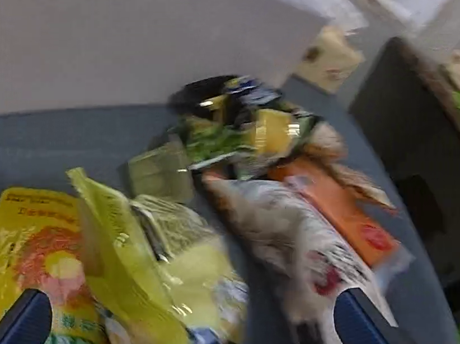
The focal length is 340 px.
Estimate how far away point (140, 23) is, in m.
0.197
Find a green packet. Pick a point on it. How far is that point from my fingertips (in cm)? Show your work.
Where the fingertips would meet: at (195, 281), depth ≈ 13.1 cm
Green packet: at (165, 285), depth ≈ 12.1 cm
Ahead = object depth − fingertip depth = 12.1 − 13.1 = -1.0 cm
Right of the fingertips ≈ -1.1 cm
Down from the fingertips ≈ -0.1 cm
Straight-line distance = √(ahead² + right² + down²) = √((-1.0)² + (-1.1)² + (-0.1)²) = 1.5 cm
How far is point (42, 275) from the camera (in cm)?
14.3
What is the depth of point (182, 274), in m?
0.125
